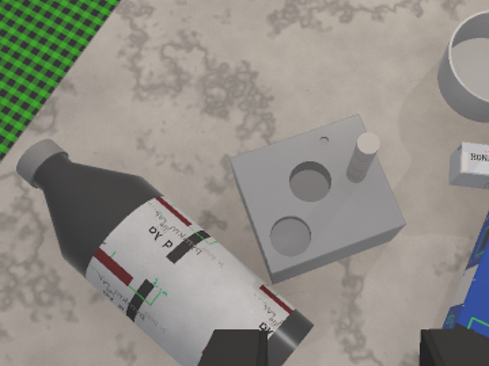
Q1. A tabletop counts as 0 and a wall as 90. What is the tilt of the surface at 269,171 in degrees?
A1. 0 degrees

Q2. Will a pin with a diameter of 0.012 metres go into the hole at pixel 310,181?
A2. Yes

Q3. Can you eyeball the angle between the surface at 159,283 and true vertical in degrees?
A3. 79 degrees

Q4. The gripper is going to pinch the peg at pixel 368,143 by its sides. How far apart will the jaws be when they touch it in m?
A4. 0.012 metres

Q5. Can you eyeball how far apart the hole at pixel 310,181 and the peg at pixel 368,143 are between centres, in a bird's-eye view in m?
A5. 0.029 metres

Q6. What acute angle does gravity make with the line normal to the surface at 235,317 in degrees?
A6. 12 degrees

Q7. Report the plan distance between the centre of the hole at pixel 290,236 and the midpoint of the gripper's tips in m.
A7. 0.071 metres

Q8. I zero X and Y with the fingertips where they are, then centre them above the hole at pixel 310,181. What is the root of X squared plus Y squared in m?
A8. 0.104 metres

